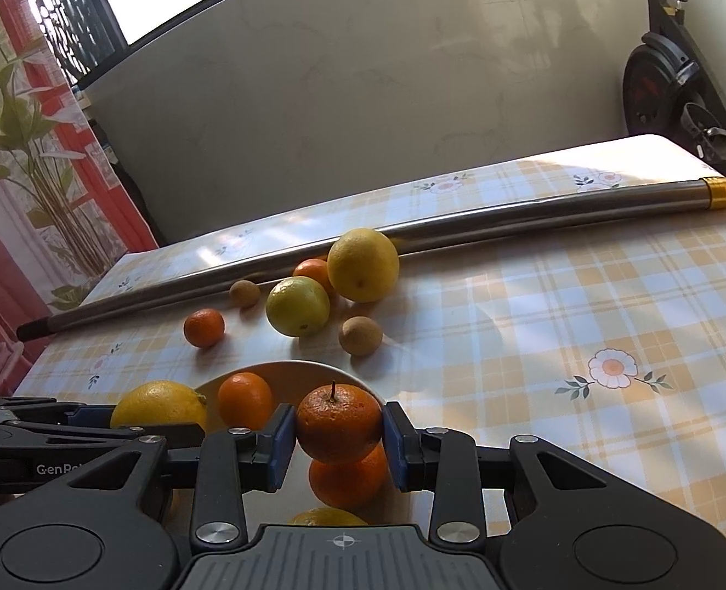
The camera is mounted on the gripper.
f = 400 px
* **d(the stemmed mandarin at pixel (339, 422), the point at (366, 281)):** 18.3 centimeters
* **the stemmed mandarin at pixel (339, 422) camera depth:** 12.6 centimeters
* **the point at (23, 478) depth value:** 10.3 centimeters
* **the point at (593, 434) depth value:** 18.1 centimeters
